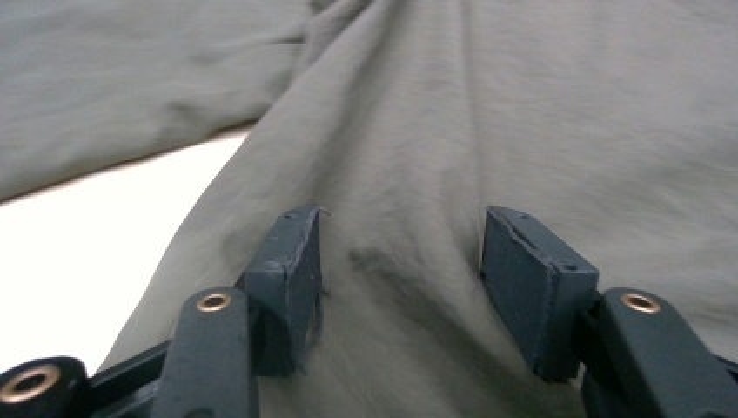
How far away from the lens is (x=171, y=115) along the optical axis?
197 millimetres

